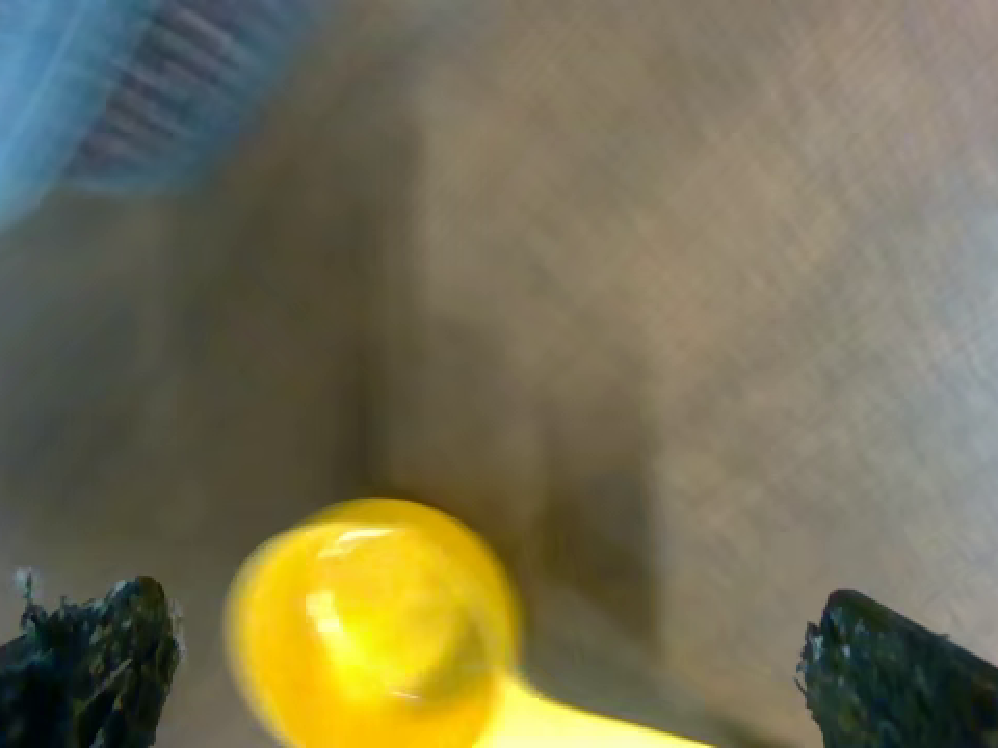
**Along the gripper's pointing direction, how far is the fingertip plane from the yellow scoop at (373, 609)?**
The approach-axis offset between the TCP and the yellow scoop at (373, 609) is 6.3 centimeters.

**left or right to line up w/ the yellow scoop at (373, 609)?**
In the photo, the yellow scoop at (373, 609) is found to the left of the gripper.

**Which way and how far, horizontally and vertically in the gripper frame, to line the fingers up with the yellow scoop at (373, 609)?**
To line the gripper up with the yellow scoop at (373, 609) in its own frame, it should move 3.3 centimeters to the left and 5.9 centimeters down.

